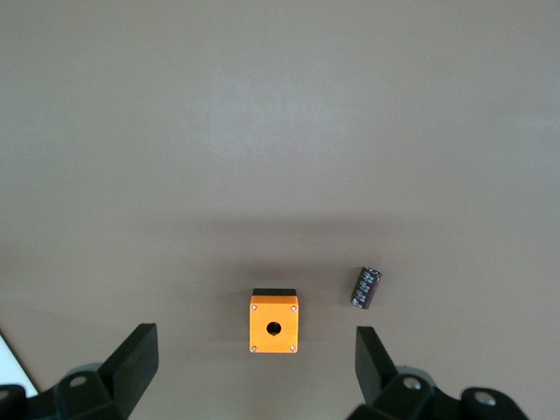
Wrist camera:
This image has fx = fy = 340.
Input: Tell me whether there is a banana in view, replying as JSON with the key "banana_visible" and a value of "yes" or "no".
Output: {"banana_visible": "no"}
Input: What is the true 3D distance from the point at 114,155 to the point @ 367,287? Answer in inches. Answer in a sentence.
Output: In the real scene, the point at 114,155 and the point @ 367,287 are separated by 17.6 inches, point to point.
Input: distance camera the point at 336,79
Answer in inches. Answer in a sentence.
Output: The depth of the point at 336,79 is 20.0 inches.
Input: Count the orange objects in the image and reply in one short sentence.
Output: There is one orange object.
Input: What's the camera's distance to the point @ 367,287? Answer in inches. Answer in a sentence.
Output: The z-distance from the camera to the point @ 367,287 is 21.0 inches.
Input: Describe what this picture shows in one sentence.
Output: An orange box with a round black spot on its face and a small dark cylinder with pale markings lie on a plain greyish surface, with black gripper fingers at the bottom of the view.
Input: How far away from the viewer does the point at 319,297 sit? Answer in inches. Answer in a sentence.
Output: The range from the camera to the point at 319,297 is 22.1 inches.
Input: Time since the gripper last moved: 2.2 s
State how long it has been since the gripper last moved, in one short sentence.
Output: The gripper last moved 2.2 s ago.
